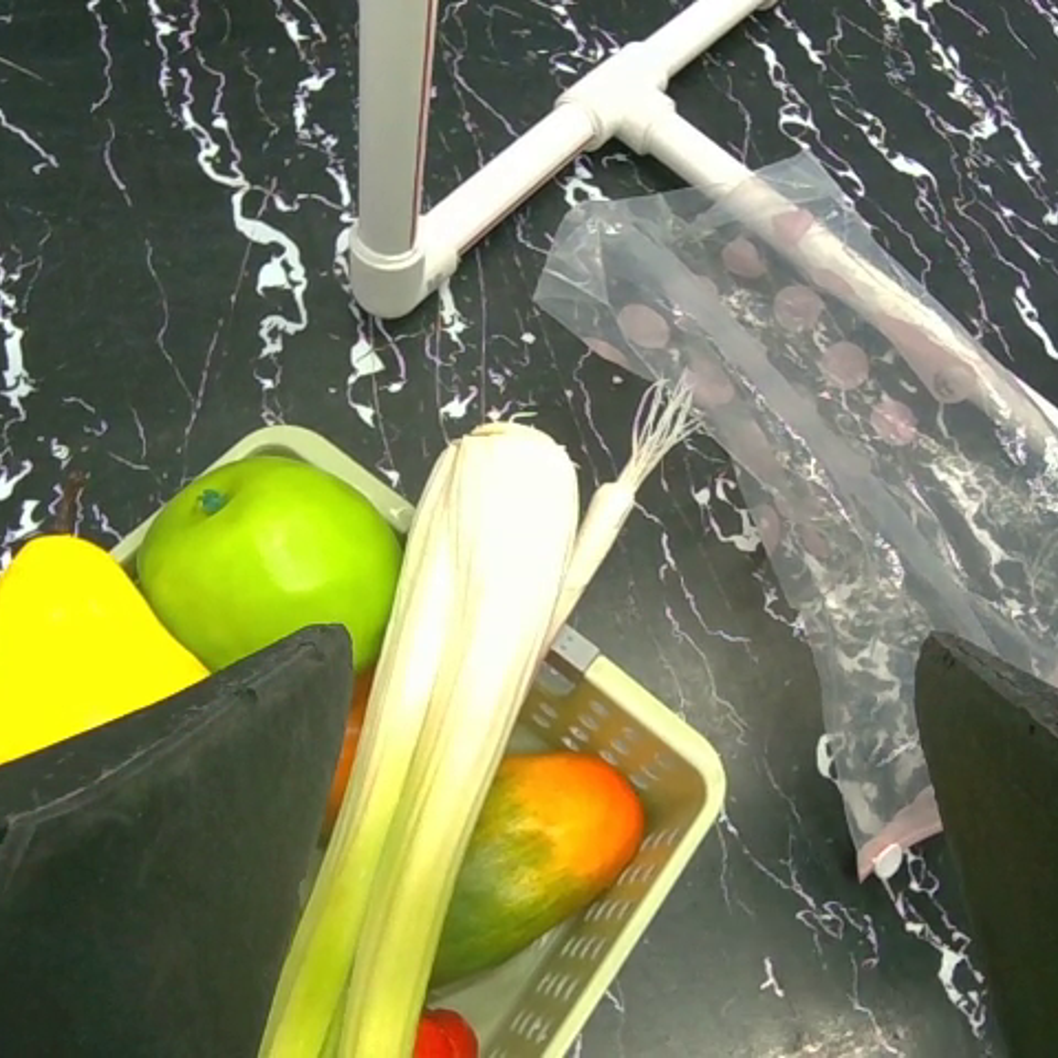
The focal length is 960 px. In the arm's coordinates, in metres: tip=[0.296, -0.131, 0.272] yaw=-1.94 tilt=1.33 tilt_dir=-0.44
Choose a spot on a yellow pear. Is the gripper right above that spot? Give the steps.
Yellow pear: at (80, 660)
Going straight down, the gripper lands at: (483, 836)
Offset right in the picture ≈ -0.116 m
Offset up in the picture ≈ 0.030 m
Picture right, in the arm's axes = (cos(yaw), sin(yaw)) = (cos(-1.94), sin(-1.94)) = (-0.361, -0.933)
Picture up, in the arm's axes = (-sin(yaw), cos(yaw)) = (0.933, -0.361)
Move = offset right · picture right + offset up · picture up = -0.116 · (-0.361, -0.933) + 0.030 · (0.933, -0.361) = (0.070, 0.097) m
New position = tip + move = (0.296, -0.131) + (0.070, 0.097) = (0.366, -0.034) m
Distance to move = √(0.070² + 0.097²) = 0.120 m
Lined up (within 0.02 m)? 0.120 ≥ 0.02, so no
